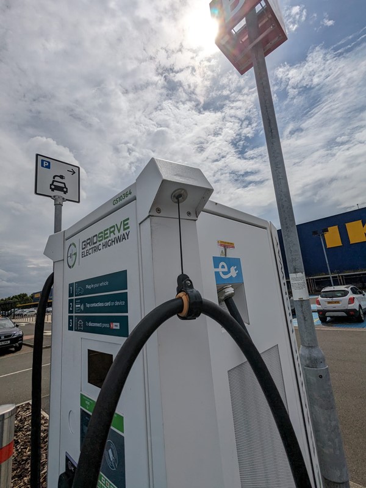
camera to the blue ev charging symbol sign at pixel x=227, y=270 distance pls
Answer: 157.8 centimeters.
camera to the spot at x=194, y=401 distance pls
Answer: 112.7 centimeters.
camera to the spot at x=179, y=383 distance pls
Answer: 110.1 centimeters.
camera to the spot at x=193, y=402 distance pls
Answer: 112.3 centimeters.
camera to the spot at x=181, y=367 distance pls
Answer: 112.2 centimeters.
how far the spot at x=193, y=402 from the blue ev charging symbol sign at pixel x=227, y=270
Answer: 68.0 centimeters.
